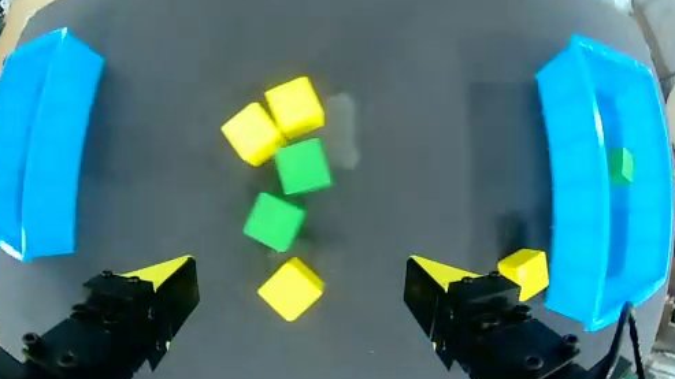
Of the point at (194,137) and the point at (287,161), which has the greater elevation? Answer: It's the point at (287,161).
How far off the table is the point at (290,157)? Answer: It's 1.1 inches up.
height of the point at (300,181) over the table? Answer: Its height is 1.1 inches.
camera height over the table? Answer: The camera is at 8.1 inches.
